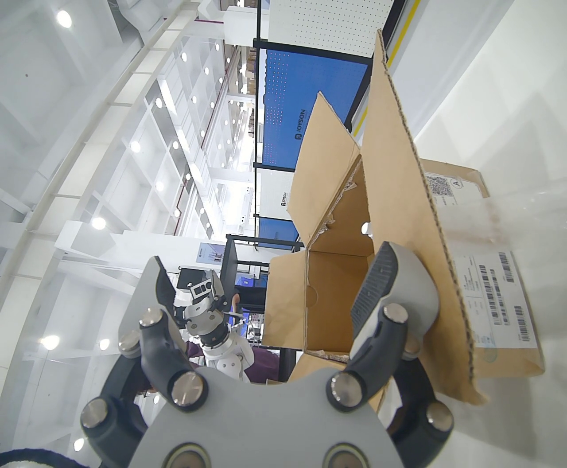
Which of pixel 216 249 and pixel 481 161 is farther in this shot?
pixel 216 249

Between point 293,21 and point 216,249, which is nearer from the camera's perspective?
point 293,21

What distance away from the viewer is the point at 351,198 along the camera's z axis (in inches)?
13.21

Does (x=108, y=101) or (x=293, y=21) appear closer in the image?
(x=293, y=21)

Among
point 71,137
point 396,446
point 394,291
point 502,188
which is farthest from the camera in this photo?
point 71,137

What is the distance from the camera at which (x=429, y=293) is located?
3.12 inches

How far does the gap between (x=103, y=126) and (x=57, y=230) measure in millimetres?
1705

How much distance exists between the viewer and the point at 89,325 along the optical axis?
11.776 feet

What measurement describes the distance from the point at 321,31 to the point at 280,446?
2361 mm

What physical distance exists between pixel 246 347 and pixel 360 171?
431 mm

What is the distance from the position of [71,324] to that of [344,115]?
484.9 centimetres

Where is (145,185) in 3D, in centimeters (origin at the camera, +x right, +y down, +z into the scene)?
(-271.5, -108.9, 445.5)

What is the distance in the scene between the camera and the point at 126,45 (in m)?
3.492

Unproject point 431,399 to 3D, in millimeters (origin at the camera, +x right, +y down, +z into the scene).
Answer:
(54, 55, 70)

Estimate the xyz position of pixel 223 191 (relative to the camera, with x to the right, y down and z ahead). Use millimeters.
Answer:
(-1505, -1299, 6285)

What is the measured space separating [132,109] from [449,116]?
4.370 meters

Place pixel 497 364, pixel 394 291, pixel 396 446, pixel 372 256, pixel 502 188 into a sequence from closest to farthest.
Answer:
pixel 396 446 < pixel 394 291 < pixel 497 364 < pixel 502 188 < pixel 372 256

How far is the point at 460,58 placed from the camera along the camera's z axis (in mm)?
963

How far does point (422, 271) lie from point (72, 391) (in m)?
5.183

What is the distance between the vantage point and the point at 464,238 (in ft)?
0.697

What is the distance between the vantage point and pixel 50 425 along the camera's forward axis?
2850 mm

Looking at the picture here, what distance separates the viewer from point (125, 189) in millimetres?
4028

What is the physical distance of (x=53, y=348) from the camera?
9.665 feet
